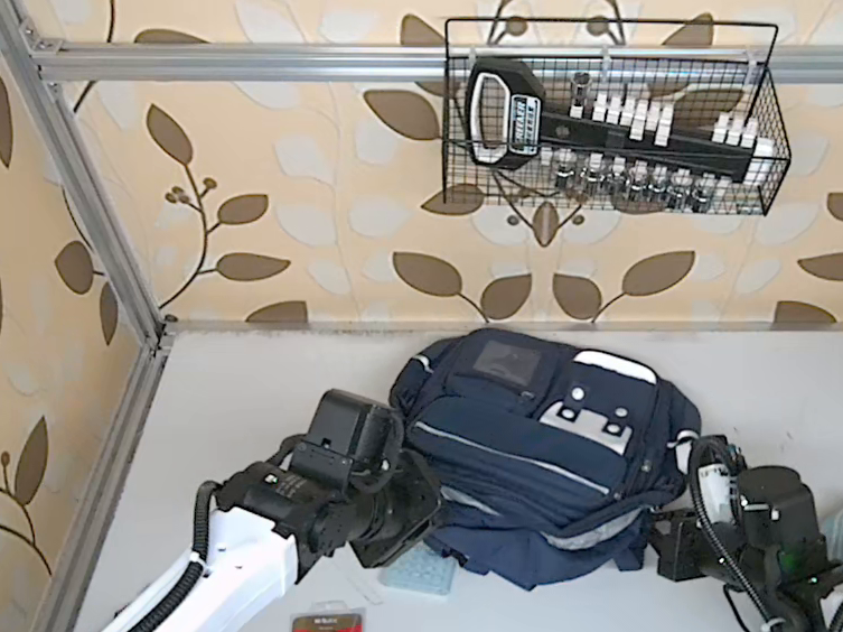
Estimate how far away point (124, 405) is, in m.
1.213
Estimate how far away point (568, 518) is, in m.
0.840
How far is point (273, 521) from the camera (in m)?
0.561
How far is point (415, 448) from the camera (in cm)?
88.7
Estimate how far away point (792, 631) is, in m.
0.690
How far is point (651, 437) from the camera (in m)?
1.010
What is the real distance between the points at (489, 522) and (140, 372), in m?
0.696
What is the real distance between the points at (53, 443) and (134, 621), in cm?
63.2
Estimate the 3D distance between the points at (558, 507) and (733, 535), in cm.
17.6
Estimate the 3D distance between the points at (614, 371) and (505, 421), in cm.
18.8
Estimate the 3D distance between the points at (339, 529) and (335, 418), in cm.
9.0
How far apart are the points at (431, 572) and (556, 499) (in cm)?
19.9
